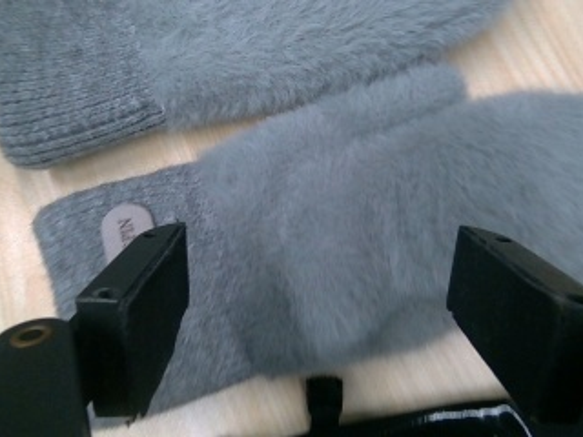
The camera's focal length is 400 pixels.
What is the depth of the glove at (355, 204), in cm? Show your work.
Real size ≈ 10.0 cm
Edges: (322, 101), (401, 349)
Size in the image = √((401 − 322)² + (349 − 101)²) = 260 px
Distance from the camera = focal length × real size ÷ size in the image = 400 × 10.0 ÷ 260 = 15.4 cm
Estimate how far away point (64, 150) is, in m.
0.146
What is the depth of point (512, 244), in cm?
8.5
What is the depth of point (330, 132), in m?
0.152
